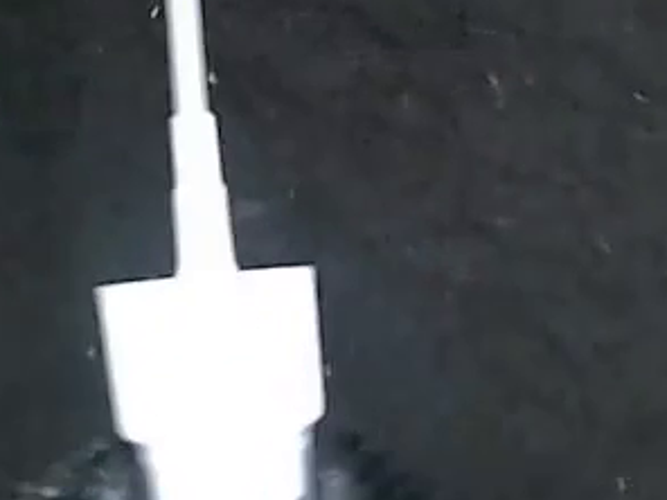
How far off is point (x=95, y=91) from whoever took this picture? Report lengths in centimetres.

That's 15.2 centimetres.

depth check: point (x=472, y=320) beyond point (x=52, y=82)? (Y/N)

Y.

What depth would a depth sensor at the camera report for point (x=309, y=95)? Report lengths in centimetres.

Roughly 16.0 centimetres.

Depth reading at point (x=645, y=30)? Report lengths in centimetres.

That's 17.3 centimetres.

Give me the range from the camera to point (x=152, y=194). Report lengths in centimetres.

The camera is 15.7 centimetres from point (x=152, y=194).

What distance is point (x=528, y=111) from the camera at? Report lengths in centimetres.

17.0 centimetres, roughly.

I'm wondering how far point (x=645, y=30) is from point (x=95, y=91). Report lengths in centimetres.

Estimated: 8.9 centimetres.

